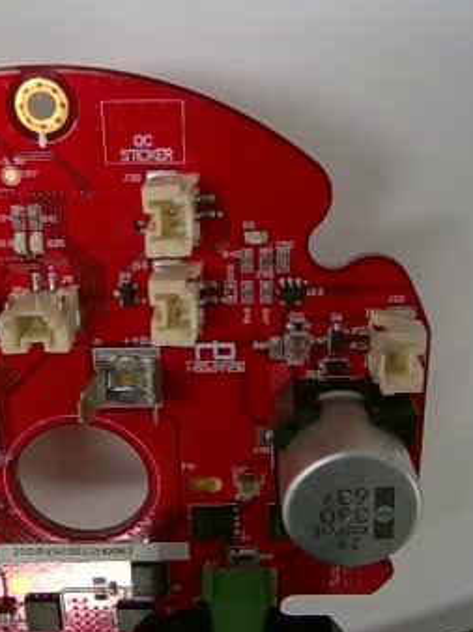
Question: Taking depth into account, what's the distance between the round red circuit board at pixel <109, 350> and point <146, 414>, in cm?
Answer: 1.1 cm

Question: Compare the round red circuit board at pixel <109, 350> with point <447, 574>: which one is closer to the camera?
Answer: the round red circuit board at pixel <109, 350>

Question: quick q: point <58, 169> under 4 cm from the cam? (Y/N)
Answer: N

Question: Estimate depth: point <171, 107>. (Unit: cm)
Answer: 8.8 cm

